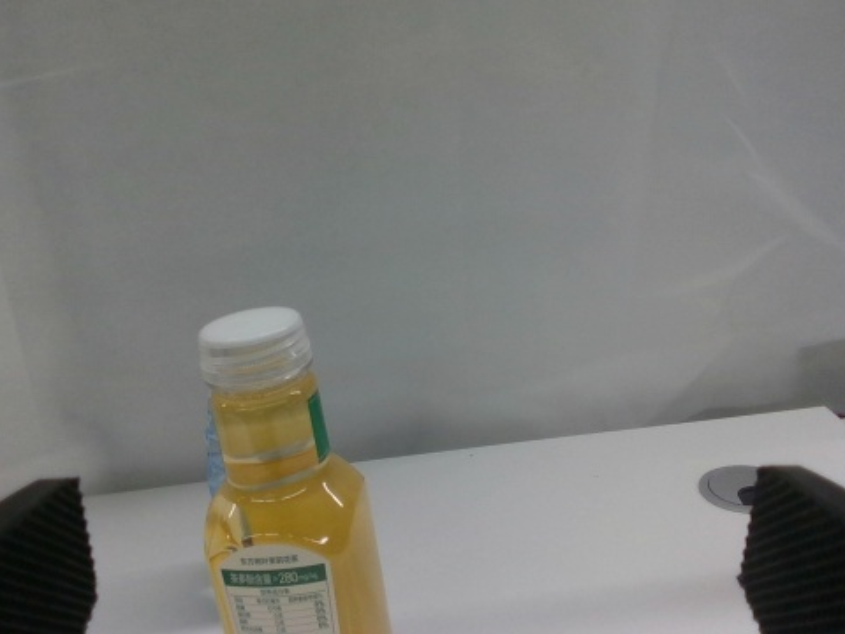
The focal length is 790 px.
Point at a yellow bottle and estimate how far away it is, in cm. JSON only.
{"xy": [284, 511], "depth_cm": 28.8}
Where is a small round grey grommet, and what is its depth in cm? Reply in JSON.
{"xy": [736, 488], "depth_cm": 51.2}
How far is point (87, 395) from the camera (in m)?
0.612
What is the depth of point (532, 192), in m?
0.580
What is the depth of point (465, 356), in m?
0.619
